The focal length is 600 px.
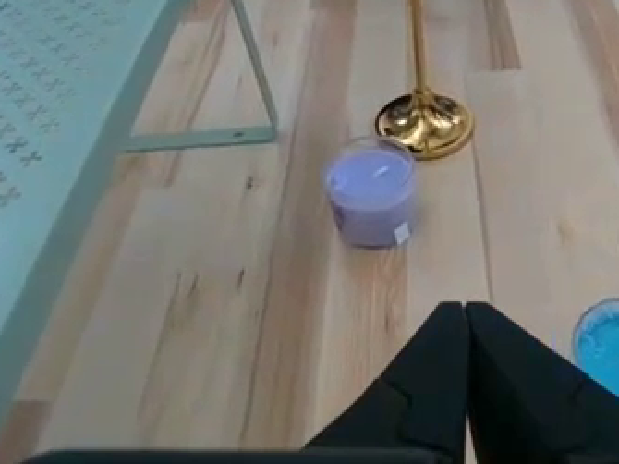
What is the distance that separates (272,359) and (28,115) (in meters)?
0.16

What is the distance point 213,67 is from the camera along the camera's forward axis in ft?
1.74

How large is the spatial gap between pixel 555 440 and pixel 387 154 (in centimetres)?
30.9

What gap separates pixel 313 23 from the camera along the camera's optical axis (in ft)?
1.81

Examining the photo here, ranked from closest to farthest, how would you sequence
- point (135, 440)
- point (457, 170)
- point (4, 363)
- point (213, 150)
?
point (4, 363) → point (135, 440) → point (457, 170) → point (213, 150)

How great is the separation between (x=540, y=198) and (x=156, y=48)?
238 millimetres

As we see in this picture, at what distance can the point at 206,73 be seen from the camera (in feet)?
1.73

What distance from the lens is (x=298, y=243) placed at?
0.38 m

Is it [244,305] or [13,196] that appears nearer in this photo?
[13,196]

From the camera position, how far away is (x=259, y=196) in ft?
1.35

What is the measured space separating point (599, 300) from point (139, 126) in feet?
1.19

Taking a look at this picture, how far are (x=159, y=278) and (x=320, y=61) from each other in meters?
0.23

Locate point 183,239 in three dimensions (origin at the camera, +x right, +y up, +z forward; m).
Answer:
(-0.078, -0.005, 0.400)

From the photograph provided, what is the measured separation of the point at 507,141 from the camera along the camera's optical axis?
1.312 feet

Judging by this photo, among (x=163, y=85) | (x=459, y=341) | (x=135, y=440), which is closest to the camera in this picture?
(x=459, y=341)

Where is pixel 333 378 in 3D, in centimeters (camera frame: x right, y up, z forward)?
(1.3, -7.5, 31.1)

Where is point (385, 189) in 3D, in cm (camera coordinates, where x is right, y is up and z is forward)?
(4.4, 2.4, 34.1)

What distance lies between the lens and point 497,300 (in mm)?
320

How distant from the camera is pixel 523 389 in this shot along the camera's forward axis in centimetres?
6.9

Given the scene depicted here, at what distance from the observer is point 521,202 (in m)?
0.36

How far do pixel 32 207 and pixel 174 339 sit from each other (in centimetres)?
16.3

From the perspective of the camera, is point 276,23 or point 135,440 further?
point 276,23

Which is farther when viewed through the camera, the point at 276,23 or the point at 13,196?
the point at 276,23
